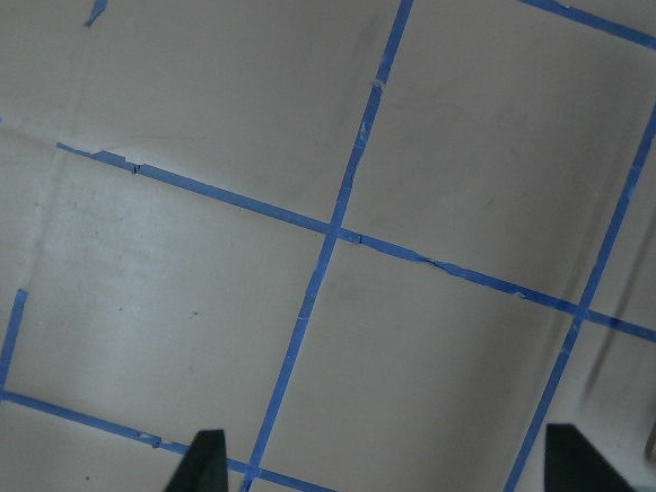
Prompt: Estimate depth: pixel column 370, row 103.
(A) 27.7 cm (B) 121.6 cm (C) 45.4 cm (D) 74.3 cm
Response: (C) 45.4 cm

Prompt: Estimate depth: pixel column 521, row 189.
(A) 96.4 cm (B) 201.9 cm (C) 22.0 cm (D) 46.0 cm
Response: (D) 46.0 cm

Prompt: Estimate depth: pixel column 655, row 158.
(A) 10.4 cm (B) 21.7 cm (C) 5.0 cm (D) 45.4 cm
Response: (D) 45.4 cm

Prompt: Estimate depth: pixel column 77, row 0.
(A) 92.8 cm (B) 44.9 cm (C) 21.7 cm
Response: (B) 44.9 cm

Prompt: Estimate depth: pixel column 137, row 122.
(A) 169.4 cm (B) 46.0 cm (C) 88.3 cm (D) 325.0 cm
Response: (B) 46.0 cm

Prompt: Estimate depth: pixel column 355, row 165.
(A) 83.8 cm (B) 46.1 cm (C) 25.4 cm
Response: (B) 46.1 cm

